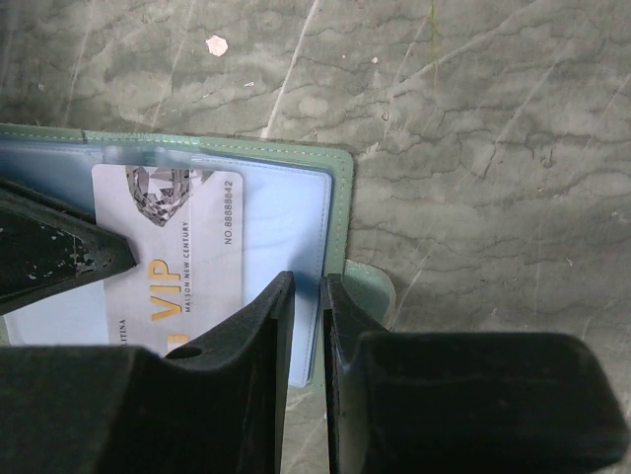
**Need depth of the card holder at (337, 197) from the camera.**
~14.4 cm

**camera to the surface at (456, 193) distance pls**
~13.7 cm

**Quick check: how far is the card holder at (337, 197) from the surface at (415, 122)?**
~3.8 cm

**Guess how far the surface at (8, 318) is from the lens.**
~17.6 cm

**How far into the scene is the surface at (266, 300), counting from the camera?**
~11.3 cm

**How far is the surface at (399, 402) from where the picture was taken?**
~3.0 cm

